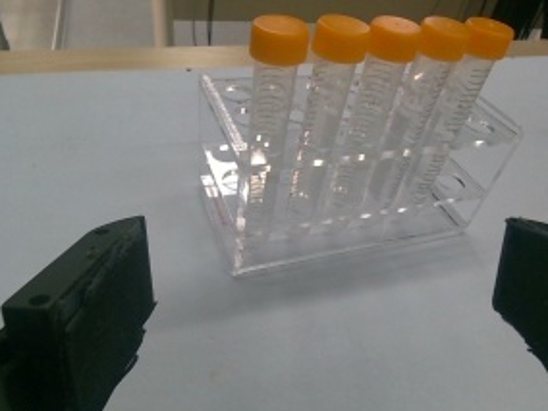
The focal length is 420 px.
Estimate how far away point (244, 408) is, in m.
0.171
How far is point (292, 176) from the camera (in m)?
0.197
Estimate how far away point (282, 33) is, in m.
0.142
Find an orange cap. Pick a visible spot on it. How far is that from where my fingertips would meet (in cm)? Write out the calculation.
Where the fingertips would meet: at (316, 238), depth ≈ 11.2 cm
Orange cap: at (278, 47), depth ≈ 14.3 cm
Forward = object depth - fingertip depth = 14.3 - 11.2 = 3.1 cm
Right of the fingertips ≈ -1.0 cm
Down from the fingertips ≈ -6.5 cm
Total distance = sqrt(forward^2 + right^2 + down^2) = sqrt(3.1^2 + (-1.0)^2 + (-6.5)^2) = 7.3 cm
